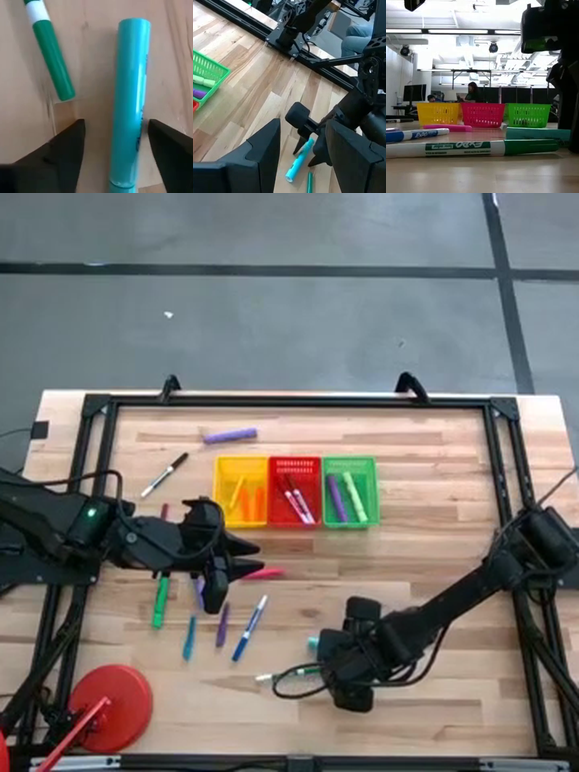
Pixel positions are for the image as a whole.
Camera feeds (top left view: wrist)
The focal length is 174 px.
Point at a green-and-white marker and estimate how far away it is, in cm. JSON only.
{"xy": [50, 51], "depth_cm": 7.6}
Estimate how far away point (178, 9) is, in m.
0.09
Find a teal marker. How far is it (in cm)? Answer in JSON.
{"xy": [128, 102], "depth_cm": 7.3}
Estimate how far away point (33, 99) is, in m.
0.08
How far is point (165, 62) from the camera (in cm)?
8.7
